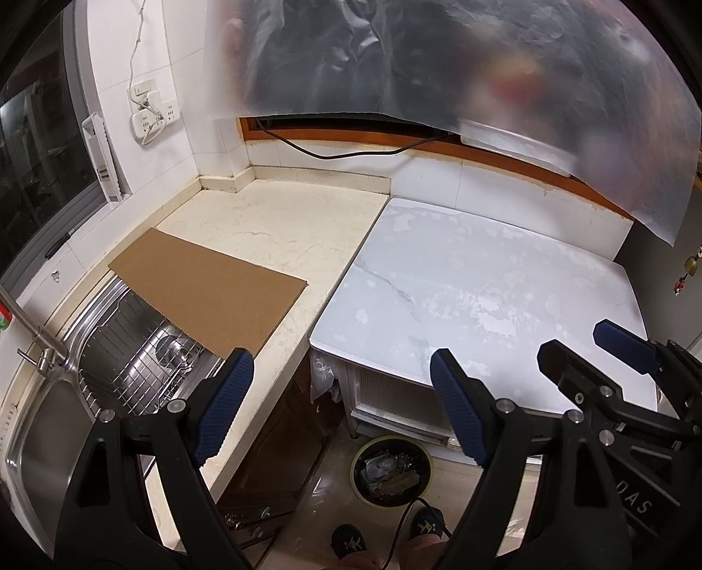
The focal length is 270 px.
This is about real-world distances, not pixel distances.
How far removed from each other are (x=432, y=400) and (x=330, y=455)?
23.98 inches

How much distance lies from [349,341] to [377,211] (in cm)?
31.5

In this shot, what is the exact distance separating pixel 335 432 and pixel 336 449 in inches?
2.55

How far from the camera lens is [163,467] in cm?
4.7

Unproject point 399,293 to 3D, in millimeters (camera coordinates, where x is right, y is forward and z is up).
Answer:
(86, 409, -25)

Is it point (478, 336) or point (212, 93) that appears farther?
point (212, 93)

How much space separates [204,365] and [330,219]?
0.370 meters

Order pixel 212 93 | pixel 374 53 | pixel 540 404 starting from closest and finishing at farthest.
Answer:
pixel 540 404 < pixel 374 53 < pixel 212 93

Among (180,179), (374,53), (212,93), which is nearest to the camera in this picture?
(374,53)

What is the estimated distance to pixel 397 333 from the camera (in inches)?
14.22

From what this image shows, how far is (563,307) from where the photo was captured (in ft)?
1.177

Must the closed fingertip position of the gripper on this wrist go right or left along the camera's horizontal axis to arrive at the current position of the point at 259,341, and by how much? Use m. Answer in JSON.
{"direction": "left", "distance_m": 0.117}

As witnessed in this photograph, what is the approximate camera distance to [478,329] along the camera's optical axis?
354mm

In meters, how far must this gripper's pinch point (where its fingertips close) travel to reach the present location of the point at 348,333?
0.240

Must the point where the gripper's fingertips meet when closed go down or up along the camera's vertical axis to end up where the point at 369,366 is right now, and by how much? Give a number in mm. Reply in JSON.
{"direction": "down", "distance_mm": 80}

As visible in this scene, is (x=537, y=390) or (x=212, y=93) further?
(x=212, y=93)

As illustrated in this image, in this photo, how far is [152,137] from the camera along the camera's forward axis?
51.0cm

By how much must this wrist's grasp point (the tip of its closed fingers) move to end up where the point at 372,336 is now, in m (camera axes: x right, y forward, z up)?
(0.040, 0.230, -0.046)

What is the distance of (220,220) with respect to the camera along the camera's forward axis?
584 millimetres

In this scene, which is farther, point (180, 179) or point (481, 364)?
point (180, 179)

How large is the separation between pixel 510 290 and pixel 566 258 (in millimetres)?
212

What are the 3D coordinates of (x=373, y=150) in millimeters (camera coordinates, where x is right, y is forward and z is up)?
(65, 535, 275)

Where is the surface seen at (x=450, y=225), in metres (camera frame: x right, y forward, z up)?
(0.220, 0.519, 0.106)

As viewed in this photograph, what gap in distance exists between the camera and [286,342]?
0.359 meters

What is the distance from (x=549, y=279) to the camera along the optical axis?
15.83 inches

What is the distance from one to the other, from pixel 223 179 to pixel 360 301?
0.555m

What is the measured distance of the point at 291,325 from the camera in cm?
37.7
